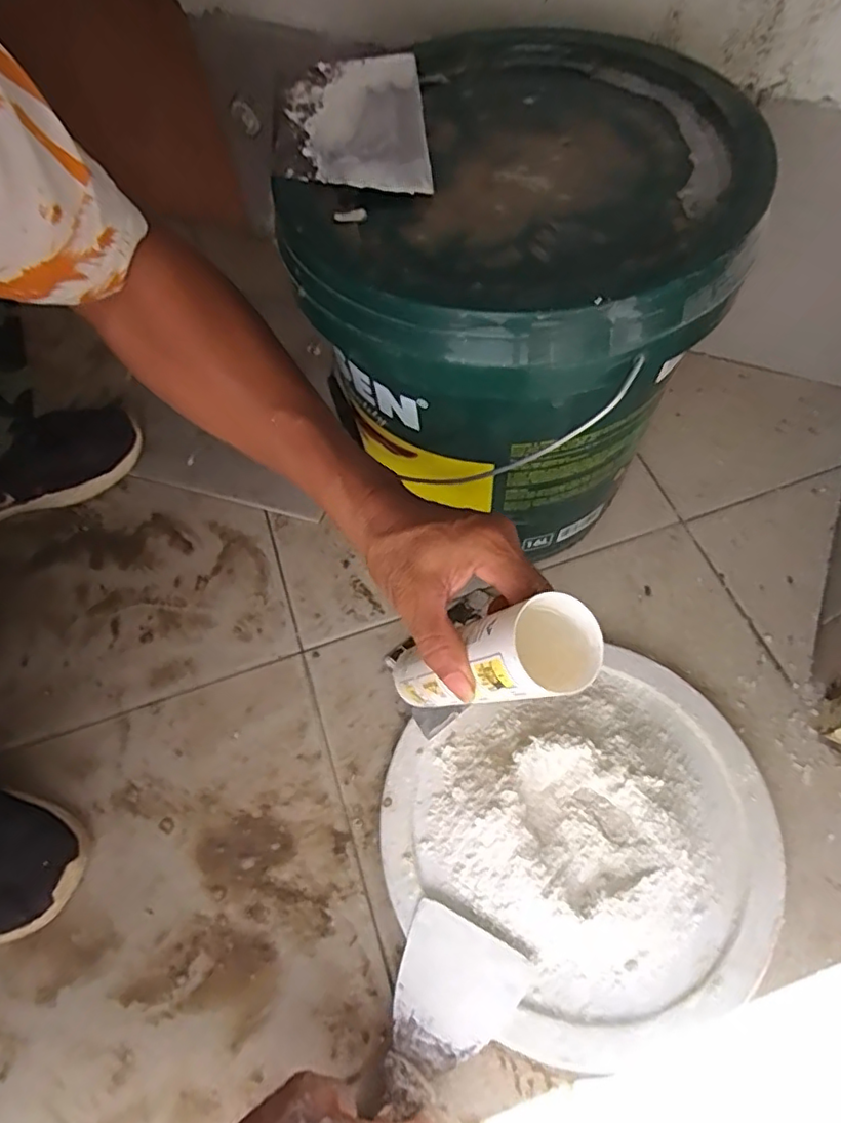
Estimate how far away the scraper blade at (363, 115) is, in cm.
39.2
